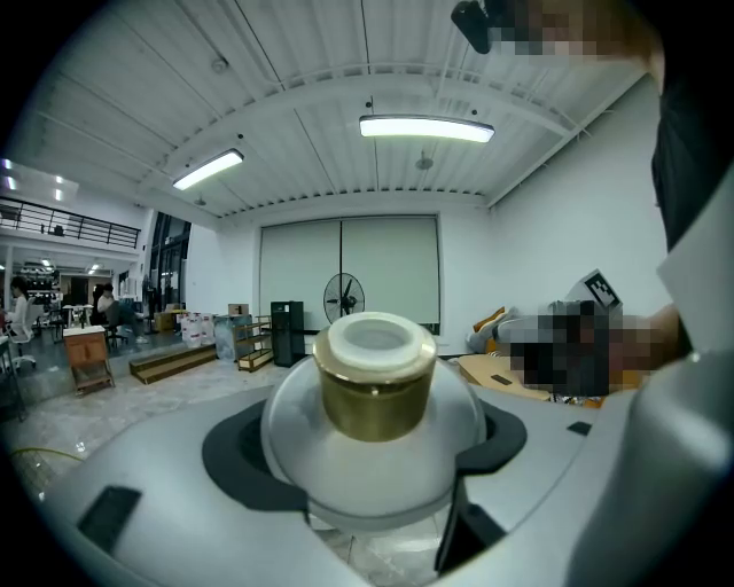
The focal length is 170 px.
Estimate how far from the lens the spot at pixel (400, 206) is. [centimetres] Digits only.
287
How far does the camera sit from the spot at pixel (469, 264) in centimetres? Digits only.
278
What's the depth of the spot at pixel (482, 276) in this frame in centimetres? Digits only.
276
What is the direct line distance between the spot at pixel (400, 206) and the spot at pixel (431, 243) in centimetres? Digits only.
88
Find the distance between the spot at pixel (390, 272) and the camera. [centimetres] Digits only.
310
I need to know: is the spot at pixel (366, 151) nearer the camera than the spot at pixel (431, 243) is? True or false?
True.
